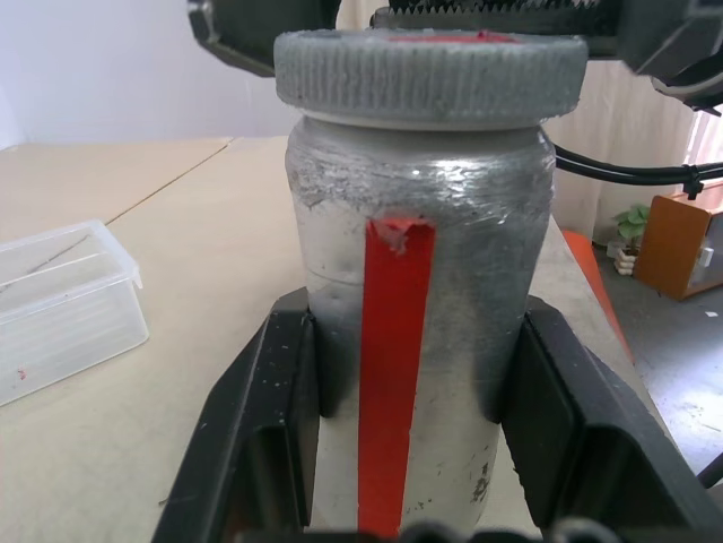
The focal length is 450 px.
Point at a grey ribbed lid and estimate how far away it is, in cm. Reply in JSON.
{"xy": [425, 79], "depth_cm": 5.5}
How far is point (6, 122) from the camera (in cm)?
69.0
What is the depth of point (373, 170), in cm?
6.1
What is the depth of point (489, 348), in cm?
7.2
